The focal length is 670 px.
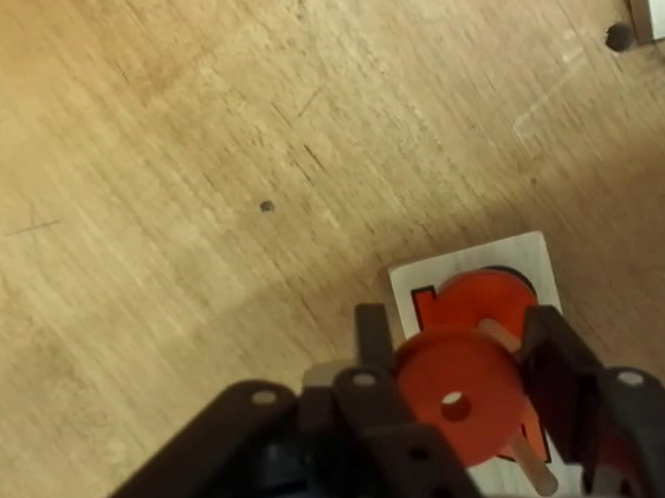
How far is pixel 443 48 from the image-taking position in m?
0.231

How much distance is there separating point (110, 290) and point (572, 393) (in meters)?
0.168

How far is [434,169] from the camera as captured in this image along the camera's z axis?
236 mm

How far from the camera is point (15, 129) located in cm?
23.8

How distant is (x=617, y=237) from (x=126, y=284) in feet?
0.575

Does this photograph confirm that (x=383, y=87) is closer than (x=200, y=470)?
No

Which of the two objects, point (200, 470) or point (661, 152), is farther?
point (661, 152)

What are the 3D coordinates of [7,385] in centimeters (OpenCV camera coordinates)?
(-11.9, 5.0, 24.8)

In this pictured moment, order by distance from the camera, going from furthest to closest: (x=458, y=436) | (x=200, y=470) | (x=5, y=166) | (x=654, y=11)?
(x=5, y=166) → (x=654, y=11) → (x=458, y=436) → (x=200, y=470)

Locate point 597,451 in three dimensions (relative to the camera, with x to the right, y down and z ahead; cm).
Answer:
(4.8, 3.7, 12.2)

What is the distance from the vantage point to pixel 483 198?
0.776 feet

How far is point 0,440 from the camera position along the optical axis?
0.823 feet

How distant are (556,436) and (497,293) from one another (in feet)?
0.283

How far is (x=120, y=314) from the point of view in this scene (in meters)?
0.244

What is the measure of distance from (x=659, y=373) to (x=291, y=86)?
166 millimetres

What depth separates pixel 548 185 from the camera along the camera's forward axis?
0.772 feet

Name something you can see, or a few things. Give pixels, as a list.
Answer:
- end peg (500,335)

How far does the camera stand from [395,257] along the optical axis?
0.239 meters
